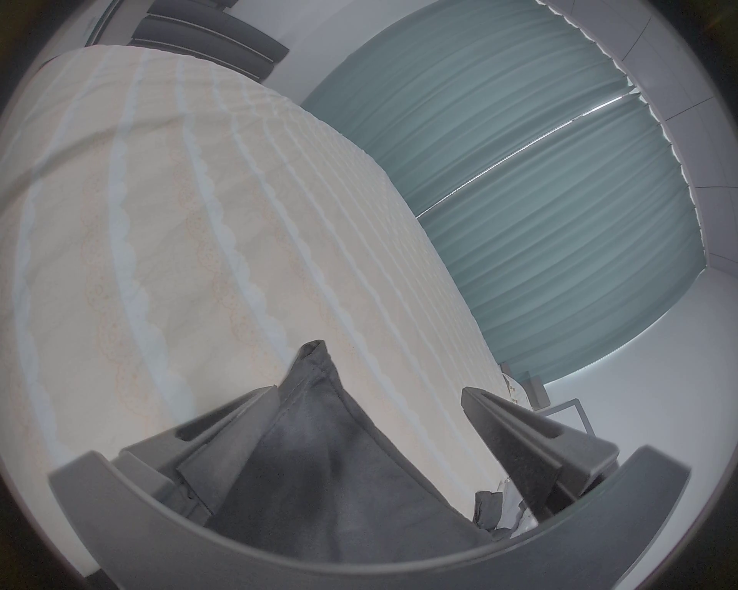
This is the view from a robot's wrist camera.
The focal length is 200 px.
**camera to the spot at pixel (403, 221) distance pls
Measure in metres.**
Approx. 0.683 m

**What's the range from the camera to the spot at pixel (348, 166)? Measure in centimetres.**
Approx. 51.0 cm

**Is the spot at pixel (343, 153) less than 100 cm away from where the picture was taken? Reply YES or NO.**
YES

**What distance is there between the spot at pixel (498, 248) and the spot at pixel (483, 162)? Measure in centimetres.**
Approx. 55.5 cm

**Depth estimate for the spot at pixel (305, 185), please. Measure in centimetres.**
Approx. 27.1 cm

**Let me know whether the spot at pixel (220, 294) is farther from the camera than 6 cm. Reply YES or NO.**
YES

